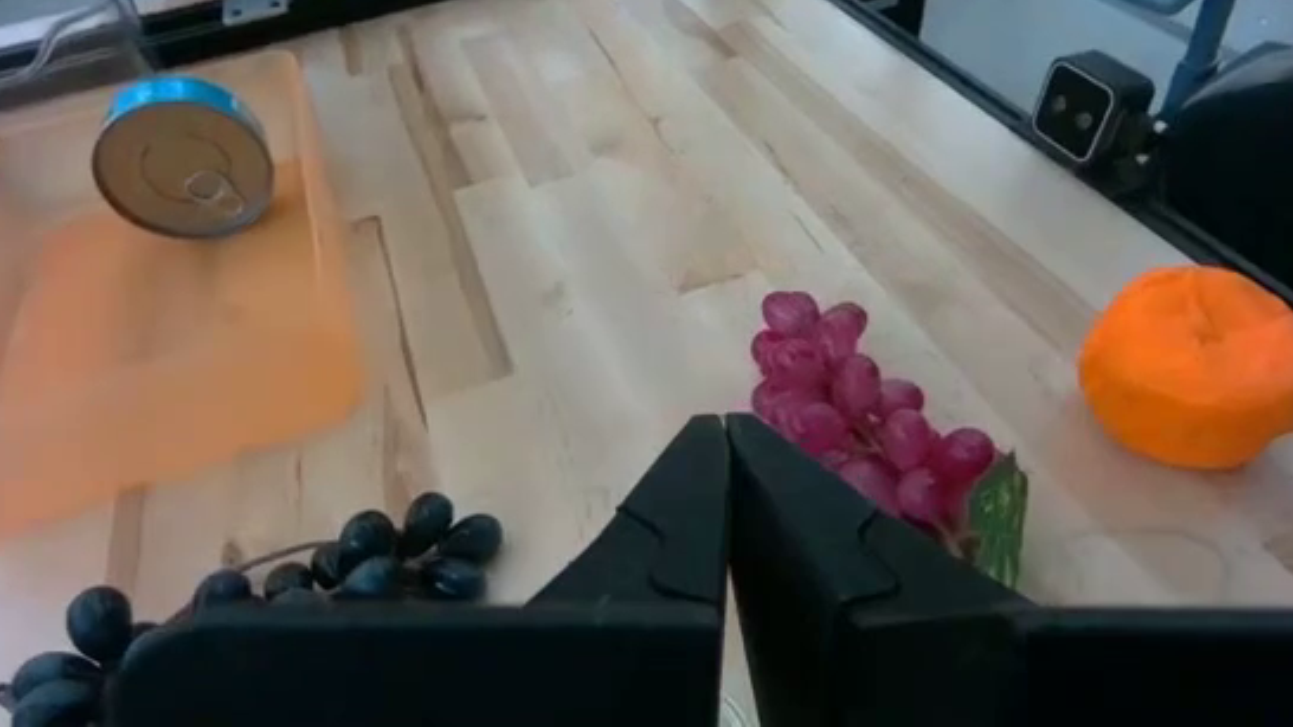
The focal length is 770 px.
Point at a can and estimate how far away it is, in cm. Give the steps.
Location: (185, 157)
Opposite edges: (183, 76), (183, 237)
Size in pixels = 237 - 76 = 161 px
True size ≈ 9.0 cm
Depth = focal length × true size / size in pixels = 770 × 9.0 / 161 = 43.0 cm
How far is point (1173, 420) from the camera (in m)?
0.27
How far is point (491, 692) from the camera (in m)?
0.04
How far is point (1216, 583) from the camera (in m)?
0.26
